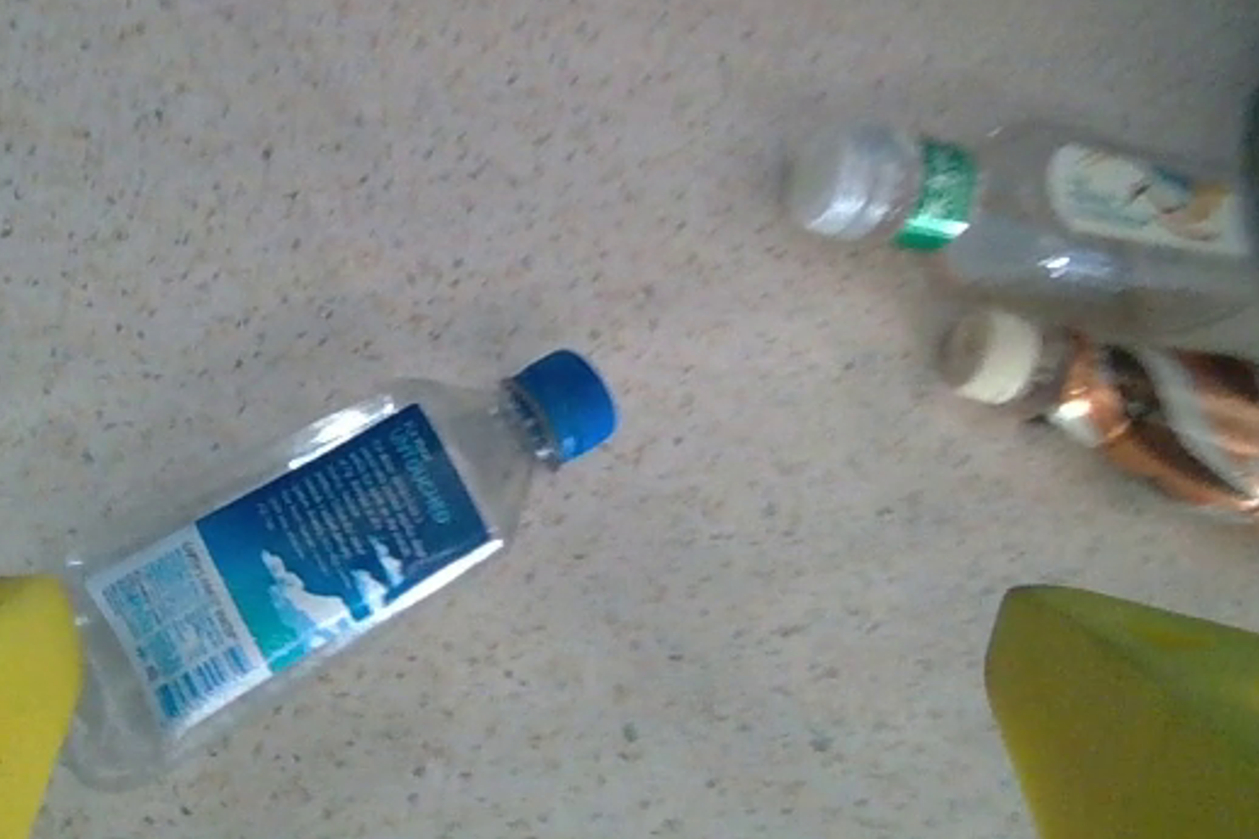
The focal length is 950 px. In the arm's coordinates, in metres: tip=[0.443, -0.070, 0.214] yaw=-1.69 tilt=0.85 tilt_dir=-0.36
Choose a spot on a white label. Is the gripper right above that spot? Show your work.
White label: at (1107, 195)
Spot straight below the gripper: (371, 628)
Error right in the picture ~ 0.237 m
Error up in the picture ~ 0.138 m
Picture right, in the arm's axes = (cos(yaw), sin(yaw)) = (cos(-1.69), sin(-1.69)) = (-0.119, -0.993)
Picture up, in the arm's axes = (-sin(yaw), cos(yaw)) = (0.993, -0.119)
Move = error right * picture right + error up * picture up = 0.237 * (-0.119, -0.993) + 0.138 * (0.993, -0.119) = (0.109, -0.252) m
Target = tip + move = (0.443, -0.070) + (0.109, -0.252) = (0.552, -0.322) m
Distance to move = sqrt(0.109**2 + (-0.252)**2) = 0.275 m
Lined up (within 0.02 m)? 0.275 >= 0.02, so no
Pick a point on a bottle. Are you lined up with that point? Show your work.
Bottle: at (373, 507)
Spot straight below the gripper: (371, 628)
Error right in the picture ~ -0.001 m
Error up in the picture ~ 0.028 m
Picture right, in the arm's axes = (cos(yaw), sin(yaw)) = (cos(-1.69), sin(-1.69)) = (-0.119, -0.993)
Picture up, in the arm's axes = (-sin(yaw), cos(yaw)) = (0.993, -0.119)
Move = error right * picture right + error up * picture up = -0.001 * (-0.119, -0.993) + 0.028 * (0.993, -0.119) = (0.028, -0.002) m
Target = tip + move = (0.443, -0.070) + (0.028, -0.002) = (0.471, -0.072) m
Distance to move = sqrt(0.028**2 + (-0.002)**2) = 0.028 m
Lined up (within 0.02 m)? 0.028 >= 0.02, so no
